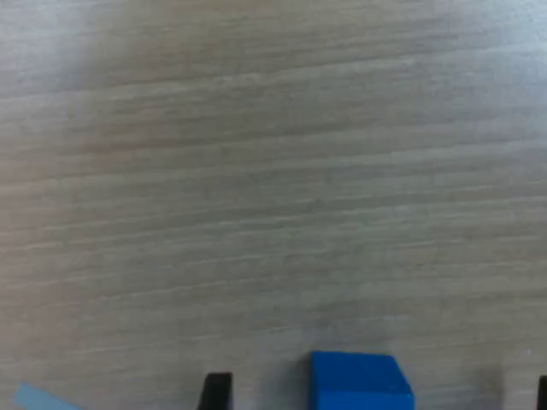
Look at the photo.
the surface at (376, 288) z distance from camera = 16 cm
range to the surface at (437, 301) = 16 cm
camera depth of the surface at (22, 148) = 15 cm
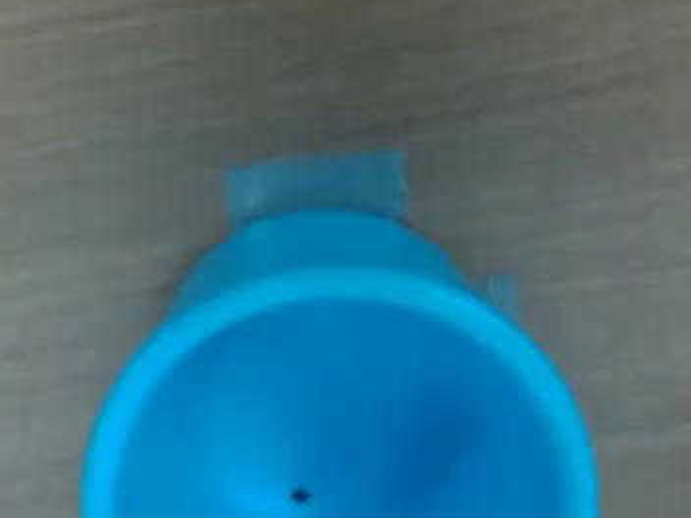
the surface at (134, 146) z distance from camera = 29 cm
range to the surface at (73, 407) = 31 cm
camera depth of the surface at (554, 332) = 31 cm
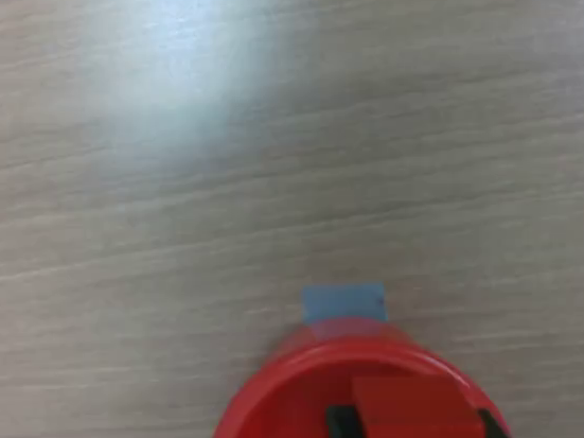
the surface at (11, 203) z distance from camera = 27 cm
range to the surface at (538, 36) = 26 cm
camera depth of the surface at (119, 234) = 27 cm
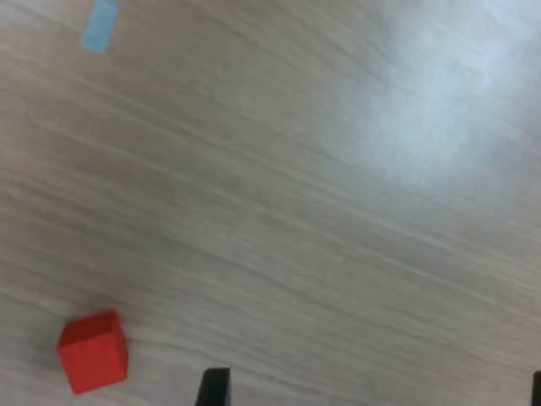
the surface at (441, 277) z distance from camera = 30 cm
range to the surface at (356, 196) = 28 cm
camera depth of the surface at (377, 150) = 27 cm
